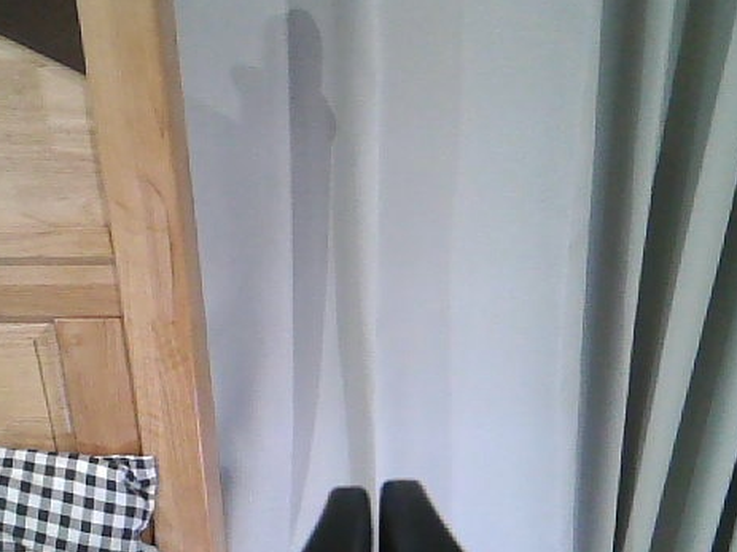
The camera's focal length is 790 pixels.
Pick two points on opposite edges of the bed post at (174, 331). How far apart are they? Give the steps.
Physical size ≈ 7.0 cm
Endpoints: (127, 337), (202, 328)
Size in the image = √((202 - 127)² + (337 - 328)²) = 76 px
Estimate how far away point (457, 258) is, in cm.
82.0
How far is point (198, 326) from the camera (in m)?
0.76
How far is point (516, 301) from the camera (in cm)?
83.0
